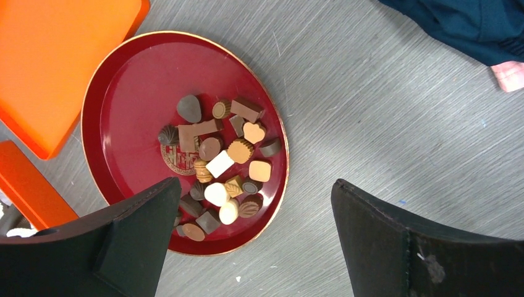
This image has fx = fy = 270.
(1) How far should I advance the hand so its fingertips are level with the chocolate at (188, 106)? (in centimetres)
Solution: 17.0 cm.
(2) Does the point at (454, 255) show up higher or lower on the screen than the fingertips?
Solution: Lower.
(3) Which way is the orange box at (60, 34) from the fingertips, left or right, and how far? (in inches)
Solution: Left: 10.8 in.
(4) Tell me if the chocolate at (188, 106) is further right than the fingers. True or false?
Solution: False.
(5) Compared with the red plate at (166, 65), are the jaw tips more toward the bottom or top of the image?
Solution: Bottom.
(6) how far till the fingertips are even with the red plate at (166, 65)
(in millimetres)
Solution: 222 mm.
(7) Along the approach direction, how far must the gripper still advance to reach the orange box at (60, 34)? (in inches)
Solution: 11.2 in.
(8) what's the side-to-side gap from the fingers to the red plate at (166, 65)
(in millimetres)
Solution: Left: 114 mm.
